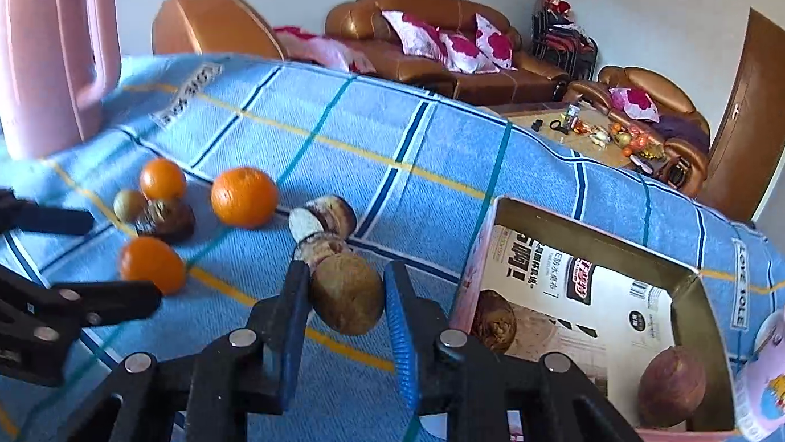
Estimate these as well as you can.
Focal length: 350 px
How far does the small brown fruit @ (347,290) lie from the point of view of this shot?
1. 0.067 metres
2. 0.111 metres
2. 0.111 metres
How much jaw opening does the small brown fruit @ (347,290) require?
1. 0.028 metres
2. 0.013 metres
1. 0.028 metres
